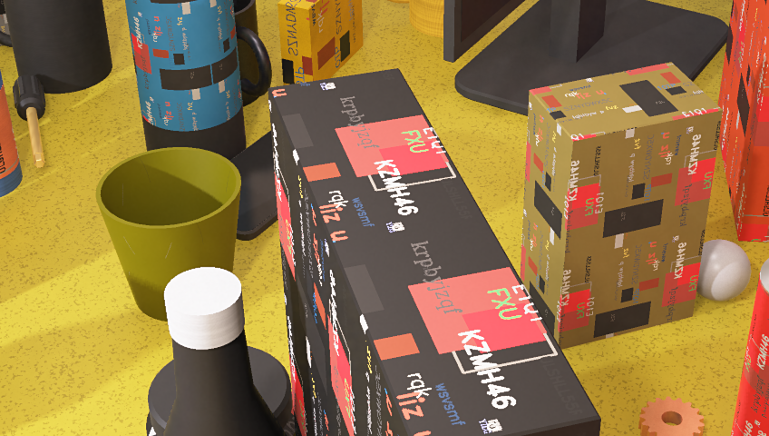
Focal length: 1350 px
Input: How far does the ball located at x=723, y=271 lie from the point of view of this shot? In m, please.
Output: From where the picture was taken, the ball located at x=723, y=271 is about 0.853 metres away.
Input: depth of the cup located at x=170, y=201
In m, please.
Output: The cup located at x=170, y=201 appears at a camera distance of 0.899 metres.
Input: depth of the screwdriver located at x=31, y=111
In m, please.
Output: The depth of the screwdriver located at x=31, y=111 is 1.061 metres.
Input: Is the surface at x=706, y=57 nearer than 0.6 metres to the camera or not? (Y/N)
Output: N.
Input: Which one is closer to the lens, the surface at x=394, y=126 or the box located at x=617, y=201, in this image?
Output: Weighing the surface at x=394, y=126 against the box located at x=617, y=201 for camera distance, the nearer is the surface at x=394, y=126.
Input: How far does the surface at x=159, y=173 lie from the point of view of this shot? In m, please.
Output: The depth of the surface at x=159, y=173 is 0.888 metres.
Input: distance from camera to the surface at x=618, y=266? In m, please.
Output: The surface at x=618, y=266 sits 0.818 metres from the camera.
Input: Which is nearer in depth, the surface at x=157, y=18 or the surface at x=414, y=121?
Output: Looking at the surface at x=157, y=18 and the surface at x=414, y=121, what sits nearer the lens is the surface at x=414, y=121.
